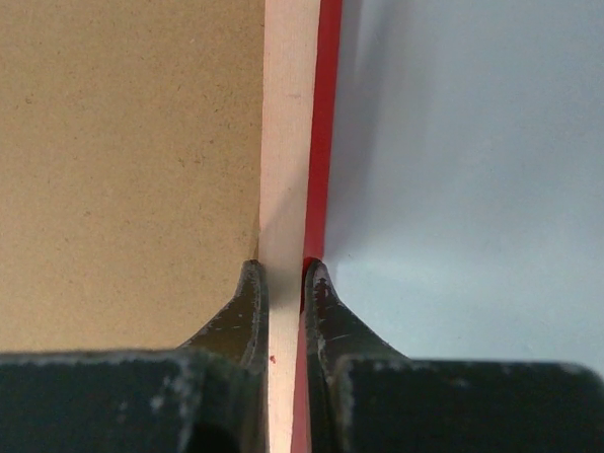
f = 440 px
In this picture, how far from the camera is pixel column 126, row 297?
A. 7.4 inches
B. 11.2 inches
A
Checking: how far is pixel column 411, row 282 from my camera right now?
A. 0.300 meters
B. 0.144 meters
B
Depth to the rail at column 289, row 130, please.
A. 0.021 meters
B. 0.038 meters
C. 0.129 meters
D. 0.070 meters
C
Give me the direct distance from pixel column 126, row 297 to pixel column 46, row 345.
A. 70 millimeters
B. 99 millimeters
A
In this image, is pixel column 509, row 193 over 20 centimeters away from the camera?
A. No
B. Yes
A
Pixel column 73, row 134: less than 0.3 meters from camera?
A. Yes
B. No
A
